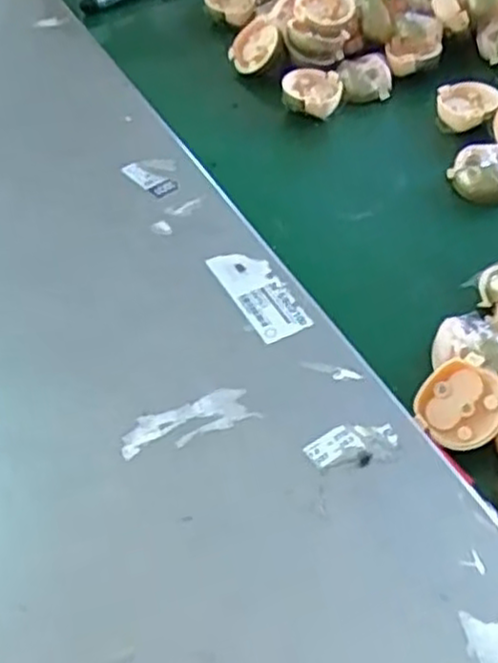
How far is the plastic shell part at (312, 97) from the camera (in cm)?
61.8
